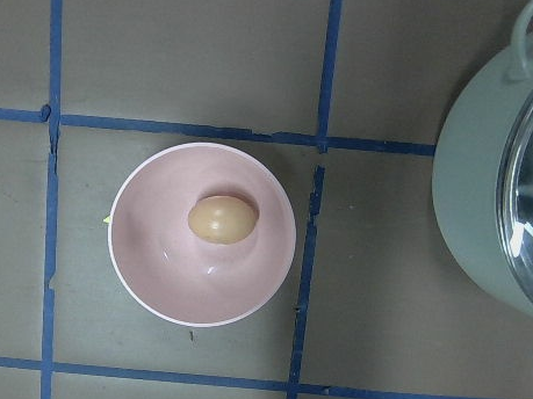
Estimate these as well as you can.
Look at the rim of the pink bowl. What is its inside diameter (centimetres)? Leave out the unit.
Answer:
14
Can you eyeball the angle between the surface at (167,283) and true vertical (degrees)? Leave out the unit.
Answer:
20
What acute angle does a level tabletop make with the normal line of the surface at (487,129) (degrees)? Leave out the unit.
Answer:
4
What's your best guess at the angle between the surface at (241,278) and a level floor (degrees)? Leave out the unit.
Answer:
64
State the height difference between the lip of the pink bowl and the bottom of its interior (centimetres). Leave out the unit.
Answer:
6
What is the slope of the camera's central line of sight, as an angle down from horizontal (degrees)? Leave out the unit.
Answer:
81
